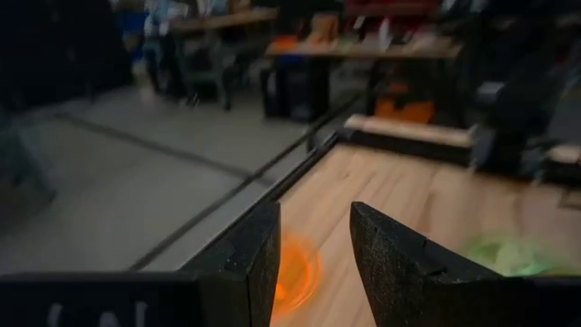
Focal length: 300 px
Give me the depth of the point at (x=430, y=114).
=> About 7.7 ft.
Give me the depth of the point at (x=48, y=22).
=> About 11.5 ft.
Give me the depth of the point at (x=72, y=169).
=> About 8.8 ft.
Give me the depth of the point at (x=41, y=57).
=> About 11.6 ft.
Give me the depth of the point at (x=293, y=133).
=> About 10.0 ft.
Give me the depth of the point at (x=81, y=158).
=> About 9.4 ft.
